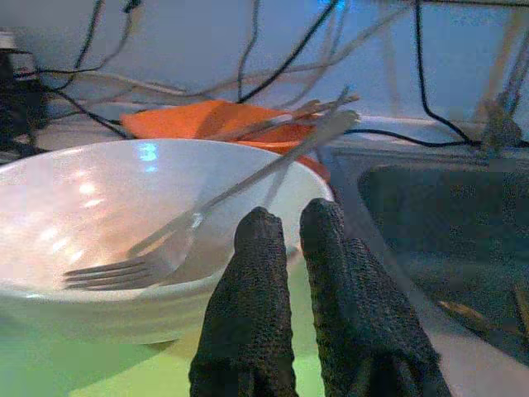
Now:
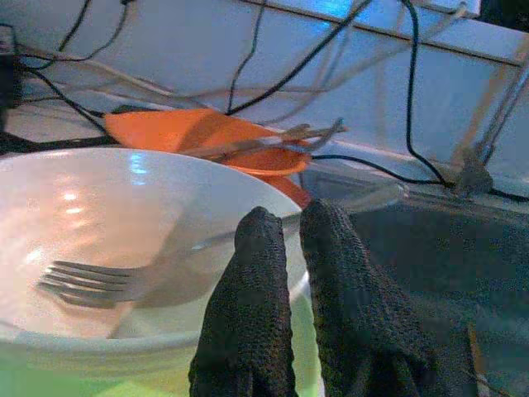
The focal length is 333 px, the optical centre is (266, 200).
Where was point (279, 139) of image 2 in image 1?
[291, 116]
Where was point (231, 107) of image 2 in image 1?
[240, 97]
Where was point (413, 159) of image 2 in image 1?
[433, 122]
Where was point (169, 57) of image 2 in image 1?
[176, 58]
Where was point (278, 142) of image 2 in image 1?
[289, 119]
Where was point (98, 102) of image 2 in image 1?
[117, 112]
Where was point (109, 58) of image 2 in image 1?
[121, 68]
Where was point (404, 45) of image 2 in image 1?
[405, 4]
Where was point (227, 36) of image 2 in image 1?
[228, 28]
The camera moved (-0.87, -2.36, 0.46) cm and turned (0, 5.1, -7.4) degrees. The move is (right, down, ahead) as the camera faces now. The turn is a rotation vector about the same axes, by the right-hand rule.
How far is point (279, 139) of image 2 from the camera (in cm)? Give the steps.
In image 1: (291, 116)
Lens distortion: small
Without the rotation = (291, 116) rotated by (0, -5.1, 7.4) degrees = (272, 118)
Parallax in y = 118 − 139 = -21 px
Pixels from centre = 118 − 200 = -82 px
Depth = (focal length × move down − pixels from centre × move ahead) / parallax = (333 × (-2.36) − (-82) × 0.46) / (-21) = (-785.88 − (-37.72)) / (-21) = -748.16 / (-21) = 35.6 cm
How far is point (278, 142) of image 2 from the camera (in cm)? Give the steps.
In image 1: (289, 119)
Lens distortion: small
Without the rotation = (289, 119) rotated by (0, -5.1, 7.4) degrees = (270, 121)
Parallax in y = 121 − 142 = -21 px
Pixels from centre = 121 − 200 = -79 px
Depth = (focal length × move down − pixels from centre × move ahead) / parallax = (333 × (-2.36) − (-79) × 0.46) / (-21) = (-785.88 − (-36.34)) / (-21) = -749.54 / (-21) = 35.7 cm
